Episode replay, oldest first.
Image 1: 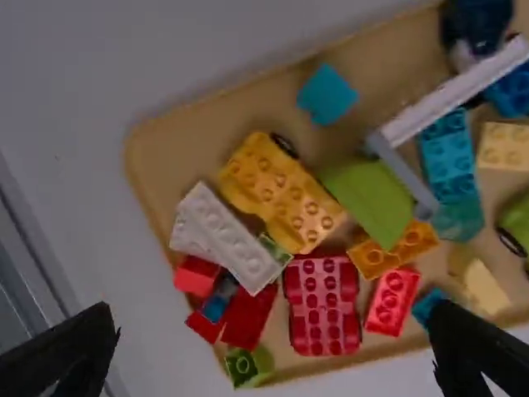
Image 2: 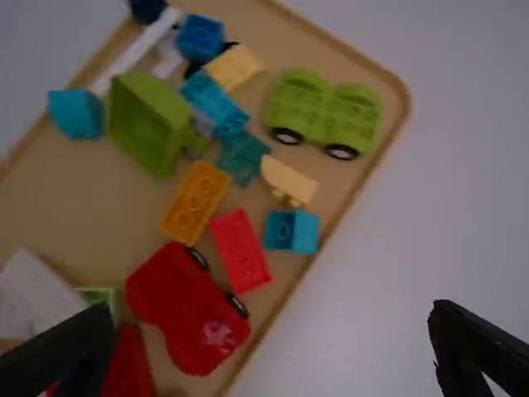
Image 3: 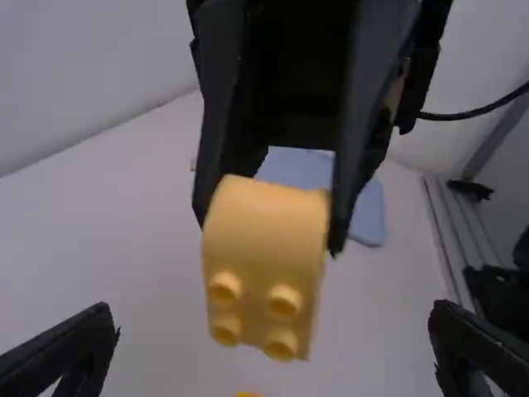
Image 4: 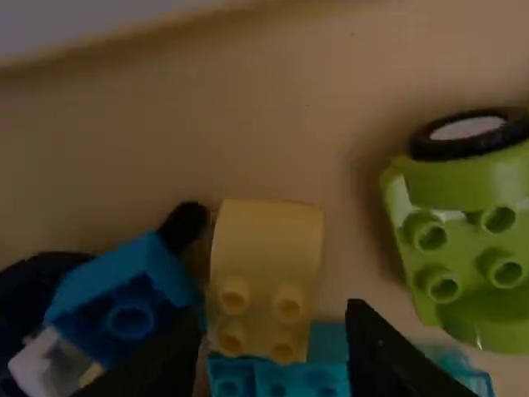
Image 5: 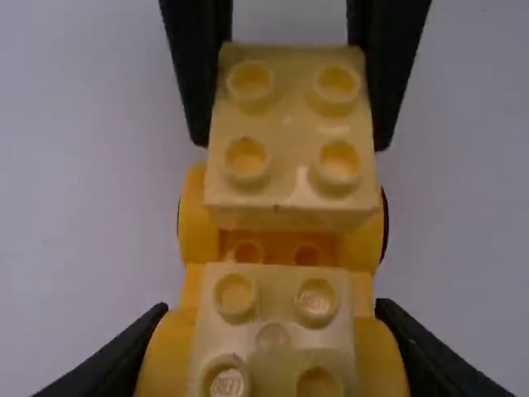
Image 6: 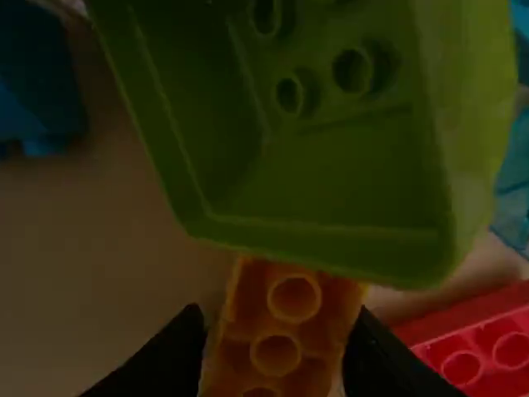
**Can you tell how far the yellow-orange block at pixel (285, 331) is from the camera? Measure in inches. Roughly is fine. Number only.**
3

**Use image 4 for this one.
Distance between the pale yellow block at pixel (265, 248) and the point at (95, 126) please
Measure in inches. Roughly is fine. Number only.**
3

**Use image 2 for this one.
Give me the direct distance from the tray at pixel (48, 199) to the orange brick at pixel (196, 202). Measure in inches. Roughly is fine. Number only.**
5

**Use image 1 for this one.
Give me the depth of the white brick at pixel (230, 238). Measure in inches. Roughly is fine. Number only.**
10

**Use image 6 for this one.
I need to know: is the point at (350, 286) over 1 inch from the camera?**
yep

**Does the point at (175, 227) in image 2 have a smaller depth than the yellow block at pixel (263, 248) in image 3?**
nope

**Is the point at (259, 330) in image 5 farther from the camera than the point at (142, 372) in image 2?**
nope

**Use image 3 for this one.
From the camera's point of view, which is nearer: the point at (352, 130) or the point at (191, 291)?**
point at (352, 130)

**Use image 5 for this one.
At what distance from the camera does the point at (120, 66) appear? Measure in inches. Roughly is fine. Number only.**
7

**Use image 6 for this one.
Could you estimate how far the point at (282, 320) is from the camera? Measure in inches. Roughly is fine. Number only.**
3

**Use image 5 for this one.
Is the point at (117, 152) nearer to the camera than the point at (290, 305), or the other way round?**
point at (290, 305)

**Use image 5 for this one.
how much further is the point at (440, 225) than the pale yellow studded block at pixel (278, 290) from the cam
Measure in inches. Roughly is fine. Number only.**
2

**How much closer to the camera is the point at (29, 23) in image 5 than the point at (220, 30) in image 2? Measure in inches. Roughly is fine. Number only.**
3

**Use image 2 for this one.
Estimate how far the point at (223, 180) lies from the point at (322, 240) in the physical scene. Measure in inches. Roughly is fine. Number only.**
4

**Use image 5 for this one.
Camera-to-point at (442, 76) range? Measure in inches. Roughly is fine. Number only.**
6

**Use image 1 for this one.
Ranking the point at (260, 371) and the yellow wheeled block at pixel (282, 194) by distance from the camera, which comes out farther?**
point at (260, 371)

